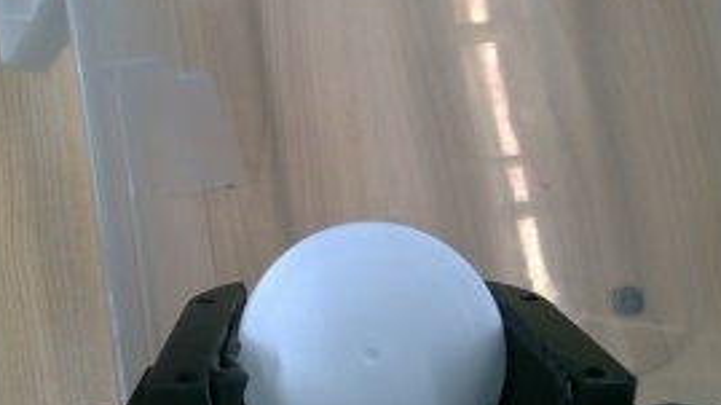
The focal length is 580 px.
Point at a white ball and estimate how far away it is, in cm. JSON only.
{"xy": [371, 331], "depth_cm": 8.6}
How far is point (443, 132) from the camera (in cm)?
21.1
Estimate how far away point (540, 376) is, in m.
0.077
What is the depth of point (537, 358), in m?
0.078
